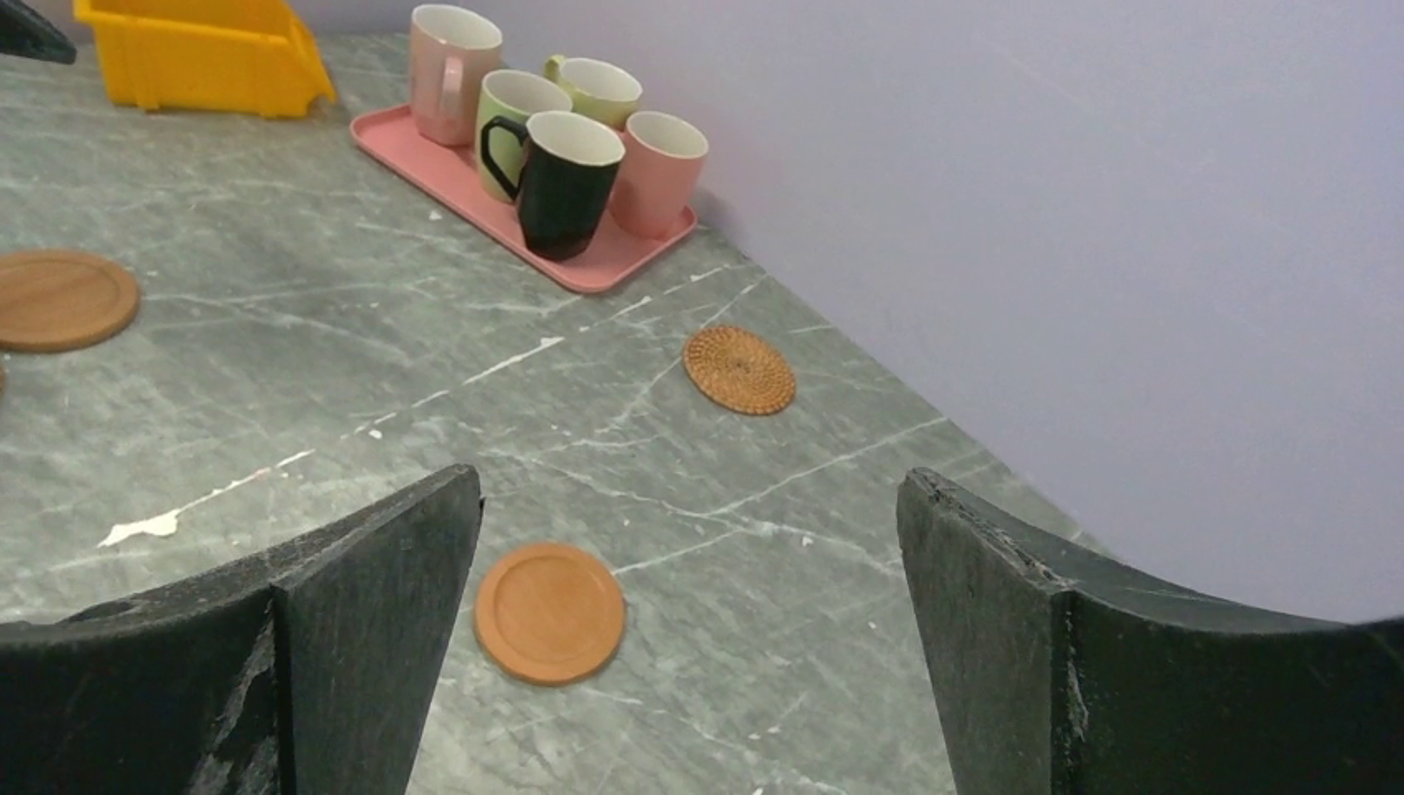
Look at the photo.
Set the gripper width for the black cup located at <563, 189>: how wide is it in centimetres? 11.8
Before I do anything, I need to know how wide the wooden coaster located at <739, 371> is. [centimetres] 10.8
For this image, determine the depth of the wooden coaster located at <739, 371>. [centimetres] 64.9
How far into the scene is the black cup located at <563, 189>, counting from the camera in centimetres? 59.9
